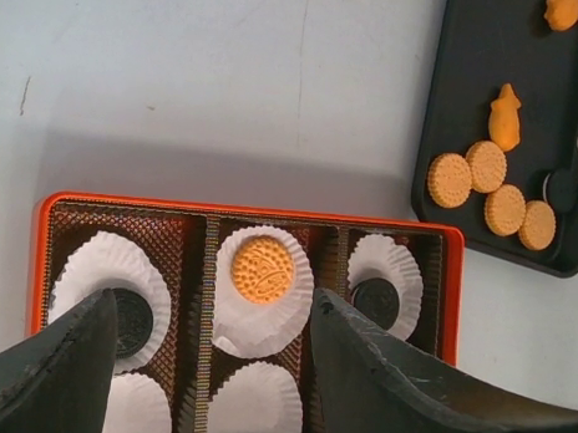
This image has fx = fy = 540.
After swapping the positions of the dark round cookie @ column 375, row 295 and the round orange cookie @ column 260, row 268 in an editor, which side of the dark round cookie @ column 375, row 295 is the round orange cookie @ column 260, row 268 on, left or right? right
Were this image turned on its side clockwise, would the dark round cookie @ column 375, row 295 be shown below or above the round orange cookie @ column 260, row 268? below
